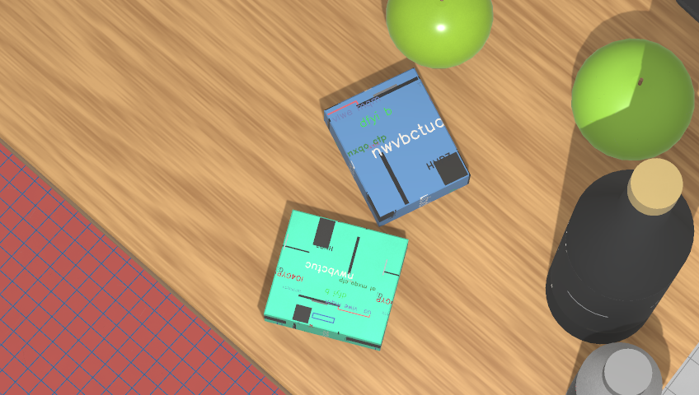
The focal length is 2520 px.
<question>Give me the depth of the bottle located at (620,252). Answer in a sentence.</question>
<answer>The distance between the lens and the bottle located at (620,252) is 1.52m.</answer>
<question>Give me the depth of the surface at (230,209). Answer in a sentence.</question>
<answer>The surface at (230,209) has a depth from the camera of 1.74m.</answer>
<question>Is the box located at (396,146) less than 3.5m from the camera?</question>
<answer>yes</answer>
<question>Calculate the distance from the box located at (396,146) to the surface at (302,222). Answer in a sentence.</question>
<answer>The distance of the box located at (396,146) from the surface at (302,222) is about 0.08m.</answer>
<question>please estimate depth for the surface at (302,222)
Answer in a sentence.</question>
<answer>From the lens, the surface at (302,222) is about 1.71m away.</answer>
